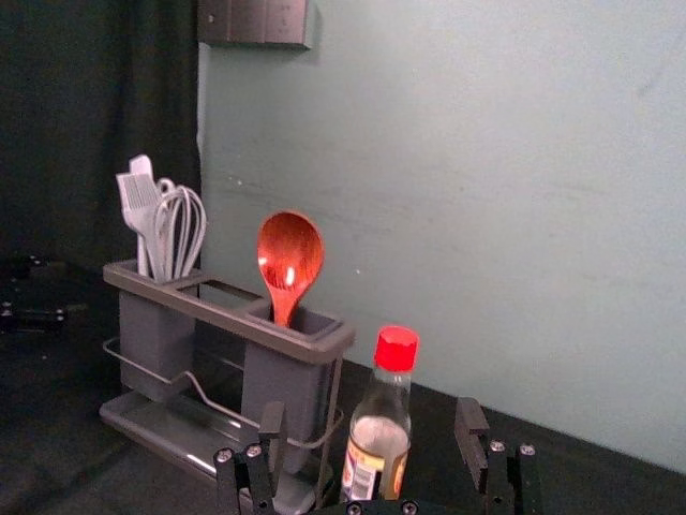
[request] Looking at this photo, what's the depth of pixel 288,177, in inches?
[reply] about 36.9 inches
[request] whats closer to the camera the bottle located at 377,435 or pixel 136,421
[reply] the bottle located at 377,435
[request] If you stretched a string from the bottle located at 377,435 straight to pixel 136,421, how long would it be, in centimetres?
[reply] about 25.1 centimetres
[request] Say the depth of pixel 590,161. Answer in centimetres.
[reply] about 70.6 centimetres
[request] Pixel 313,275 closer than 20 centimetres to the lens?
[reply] no
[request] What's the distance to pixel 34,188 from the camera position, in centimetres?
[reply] about 80.2 centimetres
